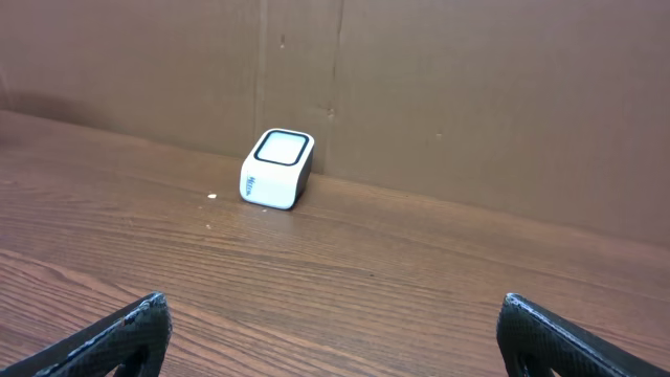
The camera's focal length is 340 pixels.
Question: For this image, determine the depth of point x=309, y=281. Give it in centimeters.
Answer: Around 38.1 centimeters.

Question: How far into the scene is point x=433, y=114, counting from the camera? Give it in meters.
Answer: Around 0.580 meters.

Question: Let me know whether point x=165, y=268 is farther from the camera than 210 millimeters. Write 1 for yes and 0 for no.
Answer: 1

